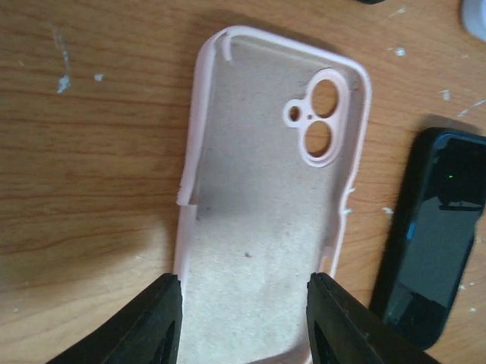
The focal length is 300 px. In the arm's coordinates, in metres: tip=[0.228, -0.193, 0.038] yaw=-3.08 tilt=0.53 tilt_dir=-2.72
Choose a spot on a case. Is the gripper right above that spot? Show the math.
Case: pixel (262, 219)
Where the gripper would land: (208, 251)
Gap right in the picture ≈ 0.025 m
Gap up in the picture ≈ 0.010 m
Picture right, in the arm's axes = (cos(yaw), sin(yaw)) = (cos(-3.08), sin(-3.08)) = (-0.998, -0.062)
Picture up, in the arm's axes = (-sin(yaw), cos(yaw)) = (0.062, -0.998)
Move = gap right × picture right + gap up × picture up = 0.025 × (-0.998, -0.062) + 0.010 × (0.062, -0.998) = (-0.024, -0.012) m
Goal = tip + move = (0.228, -0.193) + (-0.024, -0.012) = (0.204, -0.205) m
Distance to move = √((-0.024)² + (-0.012)²) = 0.027 m
Lined up (within 0.02 m)? 0.027 ≥ 0.02, so no
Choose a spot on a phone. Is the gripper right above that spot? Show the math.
Phone: pixel (439, 208)
Where the gripper would land: (208, 251)
Gap right in the picture ≈ 0.140 m
Gap up in the picture ≈ -0.002 m
Picture right, in the arm's axes = (cos(yaw), sin(yaw)) = (cos(-3.08), sin(-3.08)) = (-0.998, -0.062)
Picture up, in the arm's axes = (-sin(yaw), cos(yaw)) = (0.062, -0.998)
Move = gap right × picture right + gap up × picture up = 0.140 × (-0.998, -0.062) + (-0.002) × (0.062, -0.998) = (-0.140, -0.007) m
Goal = tip + move = (0.228, -0.193) + (-0.140, -0.007) = (0.088, -0.200) m
Distance to move = √((-0.140)² + (-0.007)²) = 0.140 m
Lined up (within 0.02 m)? 0.140 ≥ 0.02, so no
